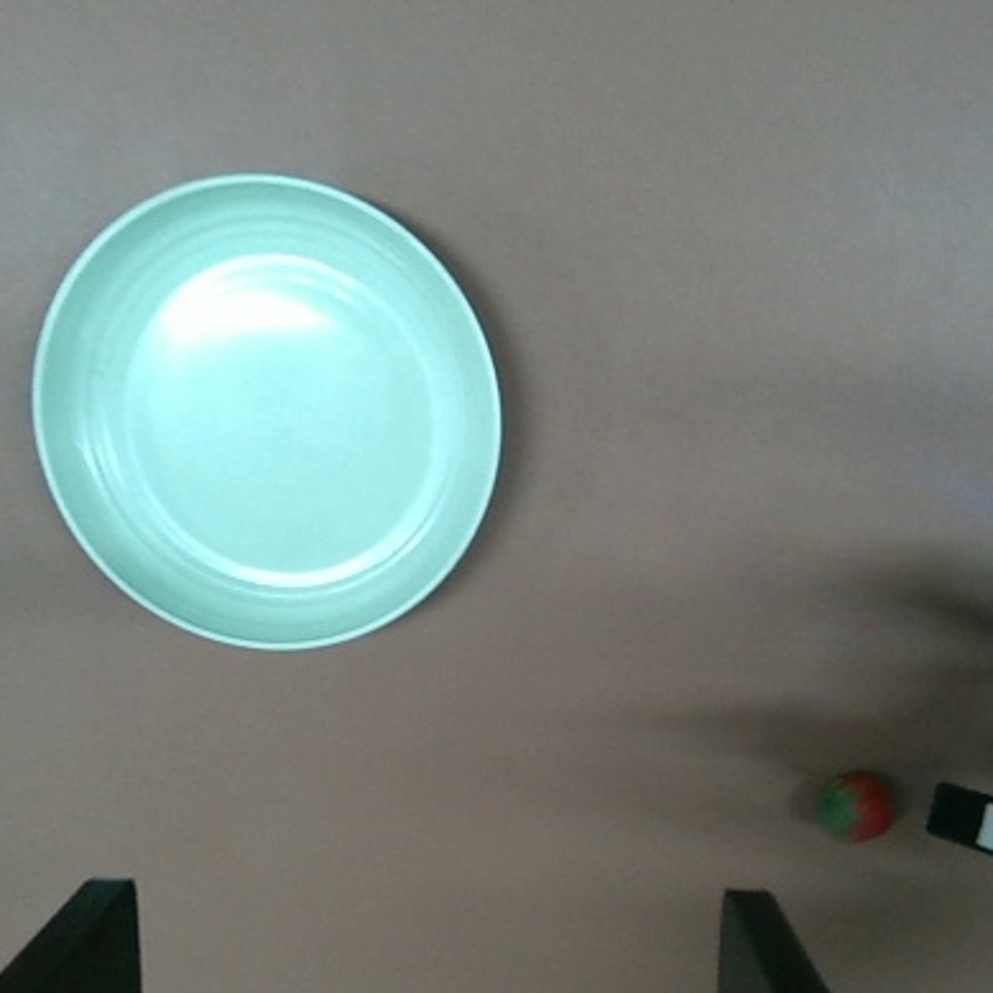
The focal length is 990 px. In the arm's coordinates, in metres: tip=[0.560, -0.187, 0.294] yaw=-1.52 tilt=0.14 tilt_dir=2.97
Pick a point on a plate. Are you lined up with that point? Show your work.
Plate: at (266, 404)
Going straight down, the gripper lands at: (490, 559)
Error right in the image ~ -0.096 m
Error up in the image ~ 0.072 m
Image right, in the arm's axes = (cos(yaw), sin(yaw)) = (cos(-1.52), sin(-1.52)) = (0.051, -0.999)
Image up, in the arm's axes = (-sin(yaw), cos(yaw)) = (0.999, 0.051)
Move = error right * image right + error up * image up = -0.096 * (0.051, -0.999) + 0.072 * (0.999, 0.051) = (0.067, 0.100) m
Goal = tip + move = (0.560, -0.187) + (0.067, 0.100) = (0.627, -0.087) m
Length of the move = sqrt(0.067**2 + 0.100**2) = 0.120 m
Lined up (within 0.02 m)? 0.120 >= 0.02, so no
